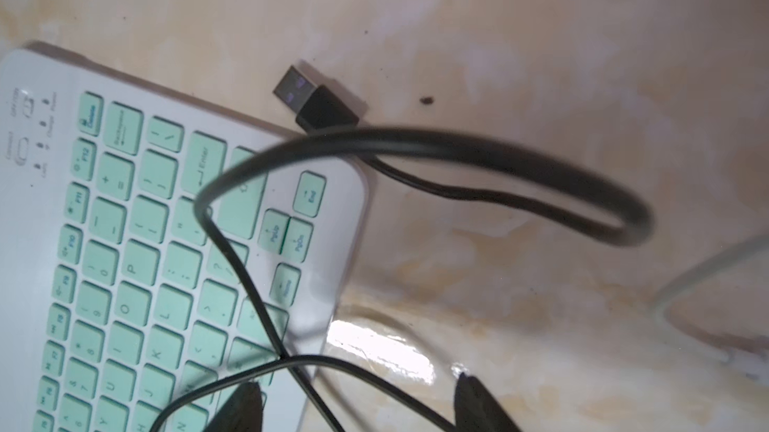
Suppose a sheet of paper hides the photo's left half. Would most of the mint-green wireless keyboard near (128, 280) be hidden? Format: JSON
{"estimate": "yes"}
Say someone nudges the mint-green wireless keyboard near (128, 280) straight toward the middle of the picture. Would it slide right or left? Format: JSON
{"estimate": "right"}
